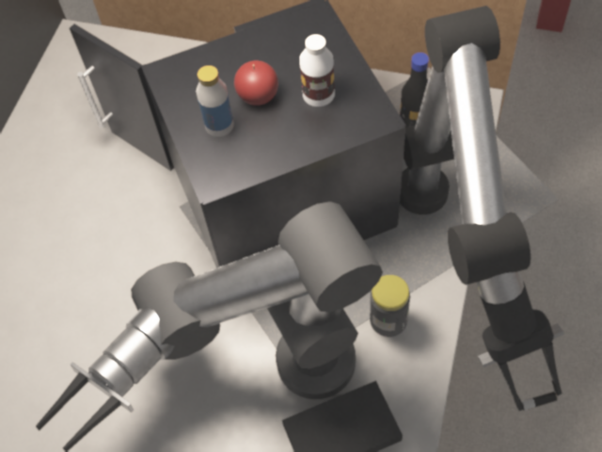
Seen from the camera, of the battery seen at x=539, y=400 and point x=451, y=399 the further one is point x=451, y=399.
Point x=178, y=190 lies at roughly 1.70 m from the camera.
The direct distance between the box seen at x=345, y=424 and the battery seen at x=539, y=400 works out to 0.33 m.
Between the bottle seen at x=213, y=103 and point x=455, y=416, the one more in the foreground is the bottle seen at x=213, y=103.
